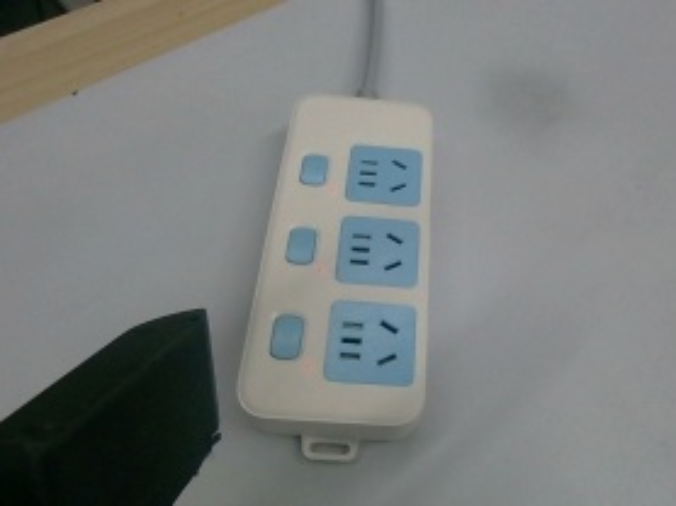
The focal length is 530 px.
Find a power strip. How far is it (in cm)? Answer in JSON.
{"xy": [336, 334], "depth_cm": 20.7}
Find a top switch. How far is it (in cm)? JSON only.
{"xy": [317, 164], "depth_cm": 24.4}
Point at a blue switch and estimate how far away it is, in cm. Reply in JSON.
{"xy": [288, 329], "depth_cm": 20.6}
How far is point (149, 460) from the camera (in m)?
0.071
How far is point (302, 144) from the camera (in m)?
0.249
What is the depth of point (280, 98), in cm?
30.1
